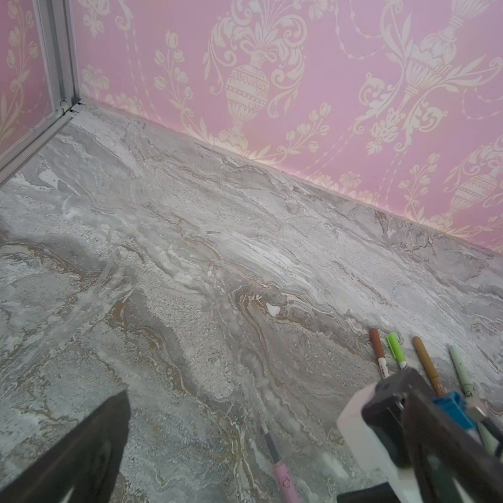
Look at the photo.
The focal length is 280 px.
<question>Whether the tan-brown pen seen at (426, 362) is to the gripper's right. Answer in JSON.</question>
<answer>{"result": true}</answer>
<question>I'm the arm. In my wrist camera, how far is the pink pen seen at (281, 472) above or below where I'm pointing (inches)? Answer in JSON. Use signs: + is up.</question>
<answer>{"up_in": -8.9}</answer>
<question>Which way is the pink pen seen at (281, 472), left or right of the gripper jaws? Answer in JSON.</question>
<answer>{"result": "right"}</answer>
<question>remaining gripper advance to the tan-brown pen seen at (426, 362) (inches)? Answer in JSON.</question>
<answer>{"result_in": 9.7}</answer>
